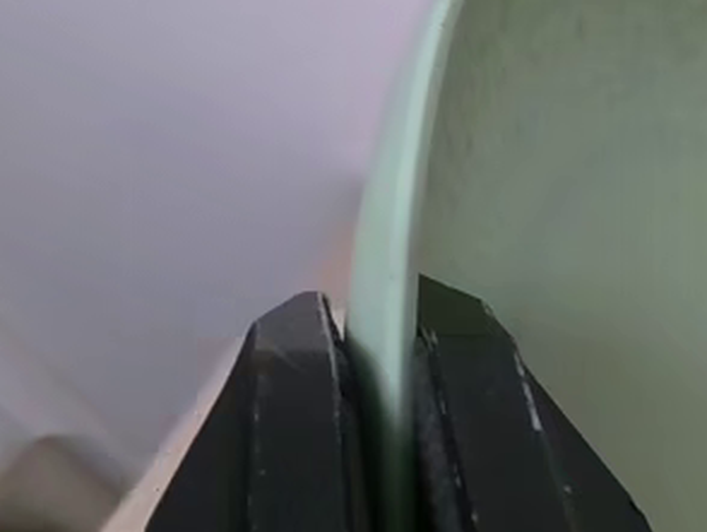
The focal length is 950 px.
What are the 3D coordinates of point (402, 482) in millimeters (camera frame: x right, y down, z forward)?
(4, 16, 73)

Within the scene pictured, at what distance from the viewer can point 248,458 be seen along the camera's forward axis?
0.223ft

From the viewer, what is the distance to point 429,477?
0.070 metres

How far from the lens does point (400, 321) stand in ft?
0.255

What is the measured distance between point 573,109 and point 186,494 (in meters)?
0.098

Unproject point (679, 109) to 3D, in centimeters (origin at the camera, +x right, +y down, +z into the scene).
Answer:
(5.3, -2.6, 16.2)

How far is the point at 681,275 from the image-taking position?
153 mm

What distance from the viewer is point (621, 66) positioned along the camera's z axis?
0.153 meters

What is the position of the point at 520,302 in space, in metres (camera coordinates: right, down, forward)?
(0.022, 0.005, 0.129)

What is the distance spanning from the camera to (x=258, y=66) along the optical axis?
0.856 meters

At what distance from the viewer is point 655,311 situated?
14.7 centimetres

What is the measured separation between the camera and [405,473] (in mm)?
73

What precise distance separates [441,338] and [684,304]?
87 mm

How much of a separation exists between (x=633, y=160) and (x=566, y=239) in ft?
0.076

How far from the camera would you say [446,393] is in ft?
0.235
